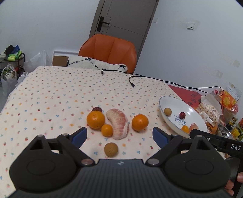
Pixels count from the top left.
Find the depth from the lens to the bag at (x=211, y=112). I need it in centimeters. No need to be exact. Around 42 cm
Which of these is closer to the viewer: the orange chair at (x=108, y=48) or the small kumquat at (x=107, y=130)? The small kumquat
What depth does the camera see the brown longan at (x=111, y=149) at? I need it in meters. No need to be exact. Around 0.19 m
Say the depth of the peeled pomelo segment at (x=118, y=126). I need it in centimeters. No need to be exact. Around 24 cm
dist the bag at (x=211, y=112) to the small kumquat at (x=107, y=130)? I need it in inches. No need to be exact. Around 20 in
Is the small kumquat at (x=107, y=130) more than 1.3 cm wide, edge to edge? Yes
